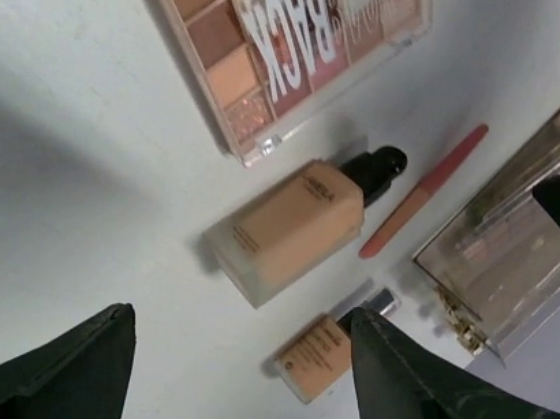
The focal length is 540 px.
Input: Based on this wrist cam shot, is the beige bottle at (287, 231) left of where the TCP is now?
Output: no
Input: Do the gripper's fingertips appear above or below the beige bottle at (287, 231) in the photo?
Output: below
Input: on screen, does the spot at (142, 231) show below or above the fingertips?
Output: above
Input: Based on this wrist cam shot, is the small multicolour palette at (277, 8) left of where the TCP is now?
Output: no
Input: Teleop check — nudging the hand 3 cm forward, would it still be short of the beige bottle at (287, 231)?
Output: yes
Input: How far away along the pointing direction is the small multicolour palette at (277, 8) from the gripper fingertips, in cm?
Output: 9.6
